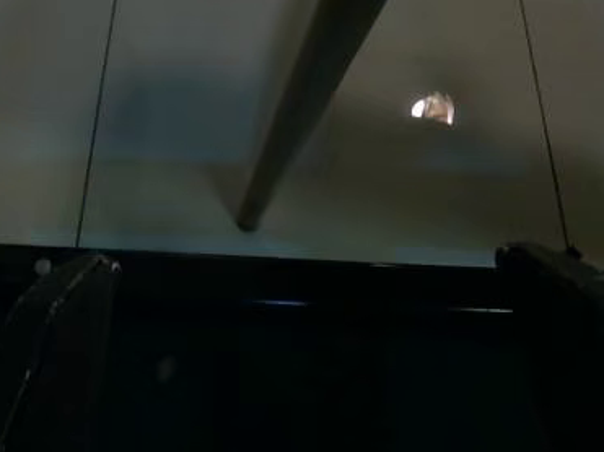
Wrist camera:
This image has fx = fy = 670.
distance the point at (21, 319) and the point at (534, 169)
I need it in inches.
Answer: About 36.1 in.
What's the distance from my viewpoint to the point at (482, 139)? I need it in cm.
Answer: About 93.5 cm.
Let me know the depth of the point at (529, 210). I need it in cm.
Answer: About 90.7 cm.
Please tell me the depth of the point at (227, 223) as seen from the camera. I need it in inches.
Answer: About 34.6 in.
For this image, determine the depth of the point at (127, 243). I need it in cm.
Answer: About 86.2 cm.
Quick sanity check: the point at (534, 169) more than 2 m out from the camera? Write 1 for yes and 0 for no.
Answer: 0
